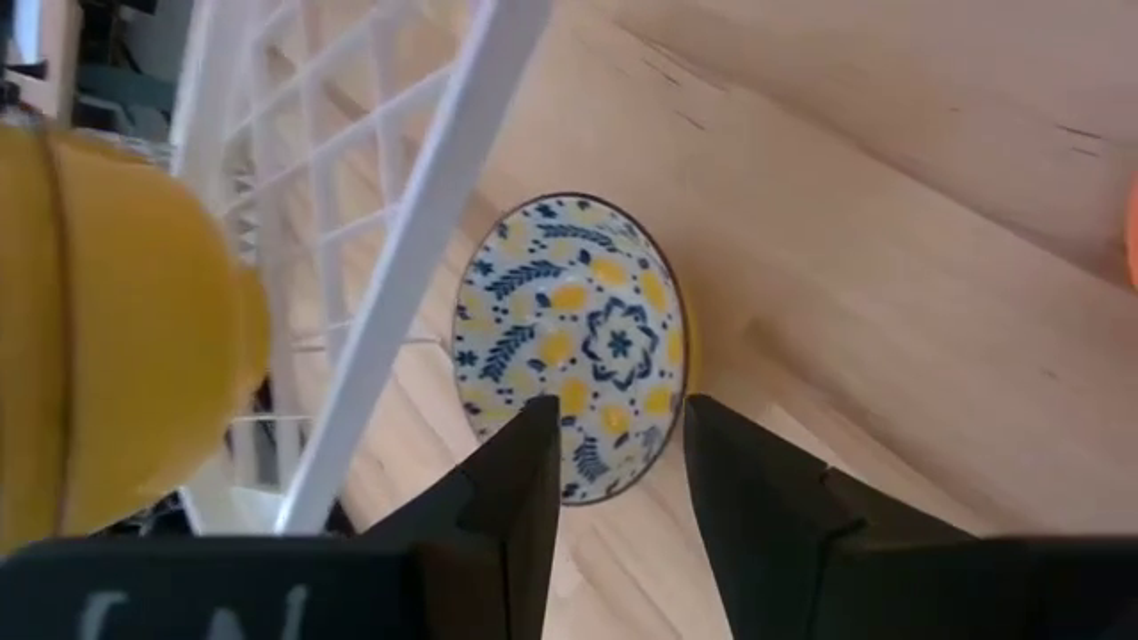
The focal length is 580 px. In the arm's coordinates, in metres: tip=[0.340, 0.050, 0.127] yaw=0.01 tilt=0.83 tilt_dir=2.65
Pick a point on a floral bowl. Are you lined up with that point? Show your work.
Floral bowl: at (575, 344)
Spot straight below the gripper: (862, 380)
Error right in the picture ≈ -0.122 m
Error up in the picture ≈ 0.012 m
Picture right, in the arm's axes = (cos(yaw), sin(yaw)) = (cos(0.01), sin(0.01)) = (1.000, 0.010)
Picture up, in the arm's axes = (-sin(yaw), cos(yaw)) = (-0.010, 1.000)
Move = error right × picture right + error up × picture up = -0.122 × (1.000, 0.010) + 0.012 × (-0.010, 1.000) = (-0.122, 0.011) m
Goal = tip + move = (0.340, 0.050) + (-0.122, 0.011) = (0.218, 0.061) m
Distance to move = √((-0.122)² + 0.011²) = 0.122 m
Lined up (within 0.02 m)? 0.122 ≥ 0.02, so no
